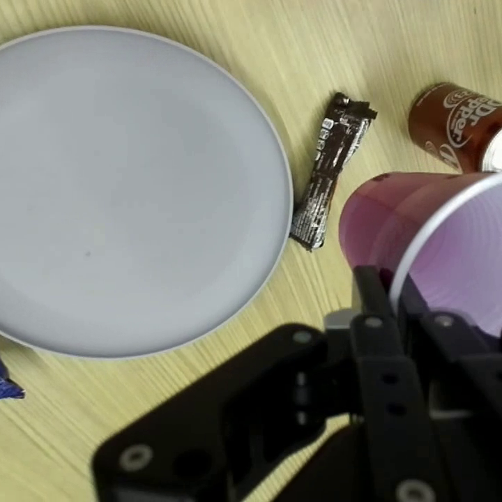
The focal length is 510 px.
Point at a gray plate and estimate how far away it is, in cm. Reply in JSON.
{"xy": [102, 189], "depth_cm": 38.0}
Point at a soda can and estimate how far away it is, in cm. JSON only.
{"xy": [483, 134], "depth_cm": 34.0}
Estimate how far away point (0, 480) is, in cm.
50.4
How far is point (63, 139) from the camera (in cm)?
35.5
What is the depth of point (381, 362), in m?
0.104
